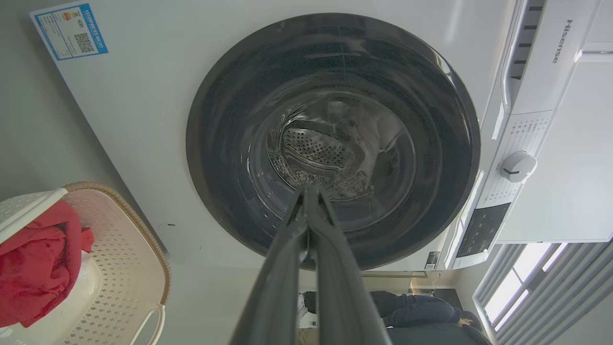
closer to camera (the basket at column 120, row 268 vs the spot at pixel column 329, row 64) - The spot at pixel column 329, row 64.
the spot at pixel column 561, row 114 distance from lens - 14.6 inches.
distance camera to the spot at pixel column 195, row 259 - 22.9 inches.
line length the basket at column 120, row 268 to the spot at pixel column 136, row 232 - 4.5 inches.
